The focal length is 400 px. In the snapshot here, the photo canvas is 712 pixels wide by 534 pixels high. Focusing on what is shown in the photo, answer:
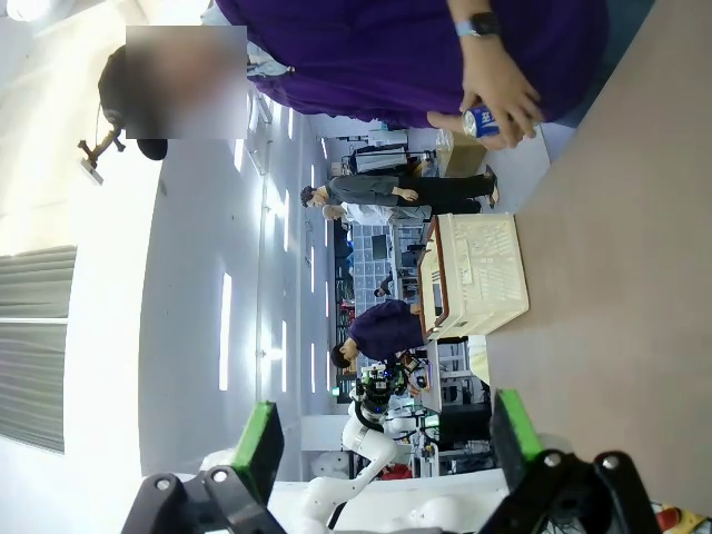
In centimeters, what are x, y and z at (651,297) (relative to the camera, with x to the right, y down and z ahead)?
(39.1, 3.0, 43.0)

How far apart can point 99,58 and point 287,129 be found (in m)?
2.404

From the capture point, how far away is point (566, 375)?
26.95 inches

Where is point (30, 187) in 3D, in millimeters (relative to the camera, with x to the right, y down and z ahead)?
(-2476, -665, 2292)

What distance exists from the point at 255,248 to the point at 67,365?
1.983 metres

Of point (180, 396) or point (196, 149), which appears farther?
point (196, 149)

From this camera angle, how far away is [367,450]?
3.817 feet

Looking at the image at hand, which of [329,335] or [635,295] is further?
[329,335]

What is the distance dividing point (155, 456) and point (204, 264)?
1.347 metres

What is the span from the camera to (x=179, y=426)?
7.185 ft

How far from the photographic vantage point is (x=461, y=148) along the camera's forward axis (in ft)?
12.013

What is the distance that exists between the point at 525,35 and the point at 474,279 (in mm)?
539

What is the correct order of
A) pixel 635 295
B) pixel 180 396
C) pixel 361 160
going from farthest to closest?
pixel 361 160
pixel 180 396
pixel 635 295

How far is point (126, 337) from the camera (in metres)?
1.939

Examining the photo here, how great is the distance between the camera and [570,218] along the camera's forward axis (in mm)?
655

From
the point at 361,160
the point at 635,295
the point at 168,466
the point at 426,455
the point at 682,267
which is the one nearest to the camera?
the point at 682,267

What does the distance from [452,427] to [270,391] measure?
1.773 metres

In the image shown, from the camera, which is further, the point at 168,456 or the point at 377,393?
the point at 168,456

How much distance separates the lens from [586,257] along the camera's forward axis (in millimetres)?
603

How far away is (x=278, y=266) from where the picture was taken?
4042 mm

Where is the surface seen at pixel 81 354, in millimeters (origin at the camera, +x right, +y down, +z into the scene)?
(-1581, 460, 1913)

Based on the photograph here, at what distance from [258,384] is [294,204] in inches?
86.28

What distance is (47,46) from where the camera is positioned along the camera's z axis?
8.251ft
